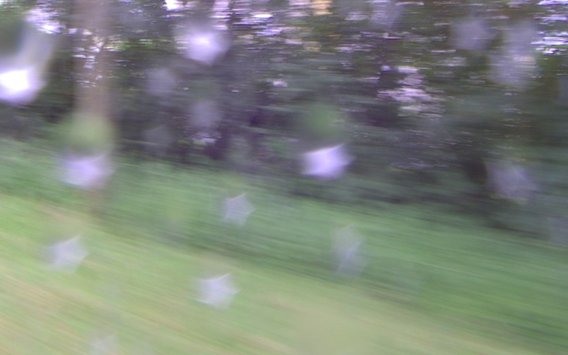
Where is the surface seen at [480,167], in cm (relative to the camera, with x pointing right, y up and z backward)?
(452, 23, -1240)

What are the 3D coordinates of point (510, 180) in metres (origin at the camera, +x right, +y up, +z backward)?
(5.03, -0.06, -12.02)

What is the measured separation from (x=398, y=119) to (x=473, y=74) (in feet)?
6.75

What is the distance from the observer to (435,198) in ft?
33.7

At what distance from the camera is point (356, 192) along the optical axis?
9.42m

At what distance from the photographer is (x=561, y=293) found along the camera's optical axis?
4.95 metres

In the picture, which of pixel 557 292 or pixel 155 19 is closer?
pixel 557 292

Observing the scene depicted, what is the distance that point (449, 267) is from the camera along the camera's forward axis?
6105 millimetres

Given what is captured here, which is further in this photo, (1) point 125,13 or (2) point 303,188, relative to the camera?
(1) point 125,13

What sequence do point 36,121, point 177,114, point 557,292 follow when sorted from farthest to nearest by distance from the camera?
point 177,114
point 36,121
point 557,292

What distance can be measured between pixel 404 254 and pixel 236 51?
8.24 m

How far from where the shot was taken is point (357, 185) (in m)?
9.36

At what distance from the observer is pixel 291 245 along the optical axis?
655 centimetres

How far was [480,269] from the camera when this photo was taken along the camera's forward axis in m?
5.81

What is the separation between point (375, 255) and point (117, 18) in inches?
317

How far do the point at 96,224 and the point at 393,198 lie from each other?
5.49 metres

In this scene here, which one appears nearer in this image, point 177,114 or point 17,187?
point 17,187

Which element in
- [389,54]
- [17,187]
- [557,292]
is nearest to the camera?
[557,292]

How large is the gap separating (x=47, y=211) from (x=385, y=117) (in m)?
10.2

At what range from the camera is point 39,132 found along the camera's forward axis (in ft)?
42.7

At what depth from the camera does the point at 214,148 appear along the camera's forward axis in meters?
16.0

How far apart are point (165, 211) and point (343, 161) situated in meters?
4.42

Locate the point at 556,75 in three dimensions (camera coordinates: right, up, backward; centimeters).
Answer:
(552, 200, -1090)
